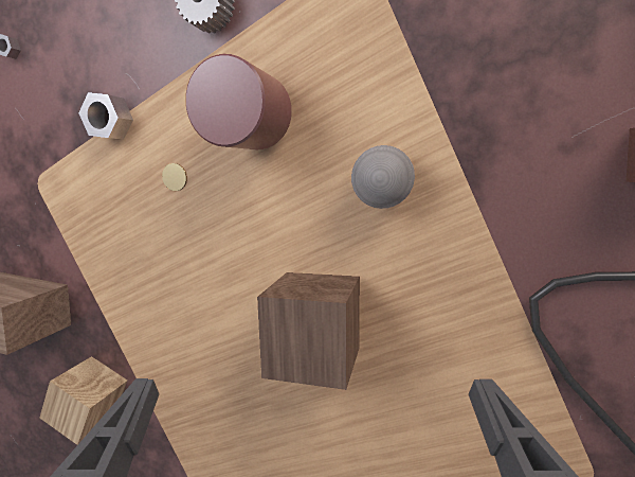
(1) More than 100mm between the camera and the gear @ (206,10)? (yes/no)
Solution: yes
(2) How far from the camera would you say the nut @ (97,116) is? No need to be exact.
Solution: 301mm
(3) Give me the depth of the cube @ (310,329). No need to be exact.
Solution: 233mm
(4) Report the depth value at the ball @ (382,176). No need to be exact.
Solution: 221mm
